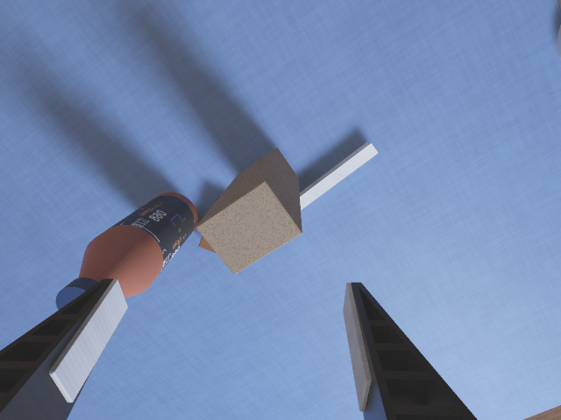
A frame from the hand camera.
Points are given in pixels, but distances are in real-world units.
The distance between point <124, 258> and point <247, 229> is 0.115 m.
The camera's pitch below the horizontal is 72°.
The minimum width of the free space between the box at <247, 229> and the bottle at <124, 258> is 0.070 m.
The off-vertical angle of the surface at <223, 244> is 90°.
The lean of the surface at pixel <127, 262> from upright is 26°.
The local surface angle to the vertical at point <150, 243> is 0°.
